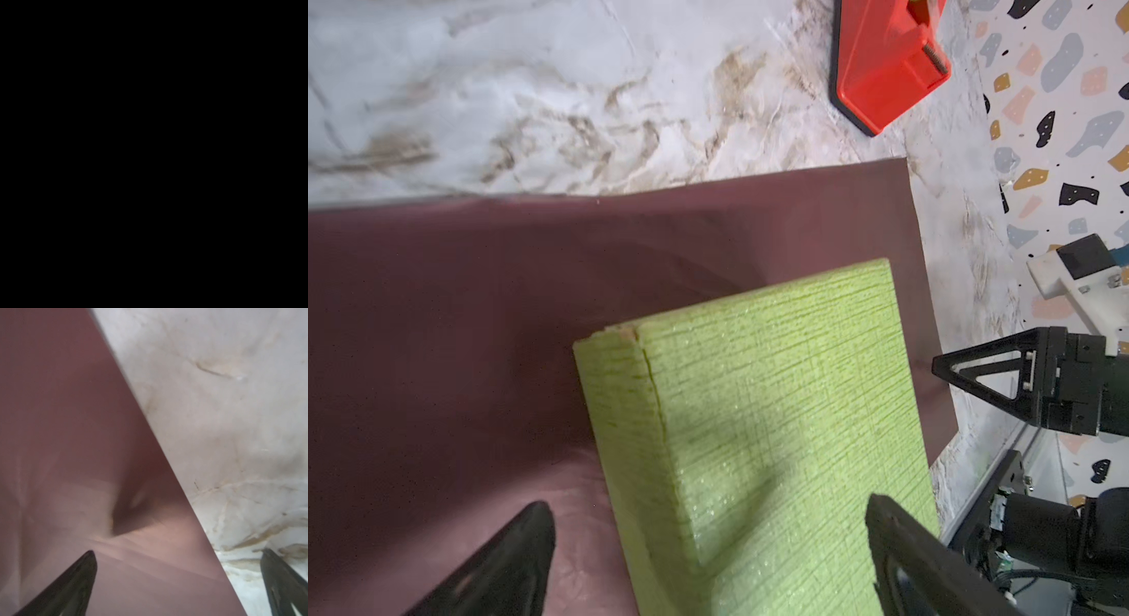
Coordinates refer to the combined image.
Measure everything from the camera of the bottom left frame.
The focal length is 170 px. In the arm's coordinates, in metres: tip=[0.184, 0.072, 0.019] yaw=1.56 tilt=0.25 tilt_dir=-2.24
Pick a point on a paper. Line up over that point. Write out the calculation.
Paper: pixel (29, 441)
Where the gripper would land: (180, 546)
Error right in the picture ≈ -0.085 m
Error up in the picture ≈ 0.057 m
Picture right, in the arm's axes = (cos(yaw), sin(yaw)) = (cos(1.56), sin(1.56)) = (0.011, 1.000)
Picture up, in the arm's axes = (-sin(yaw), cos(yaw)) = (-1.000, 0.011)
Move = error right · picture right + error up · picture up = -0.085 · (0.011, 1.000) + 0.057 · (-1.000, 0.011) = (-0.058, -0.084) m
New position = tip + move = (0.184, 0.072) + (-0.058, -0.084) = (0.126, -0.012) m
Length of the move = √((-0.058)² + (-0.084)²) = 0.102 m
Already lined up (within 0.02 m)? 0.102 ≥ 0.02, so no
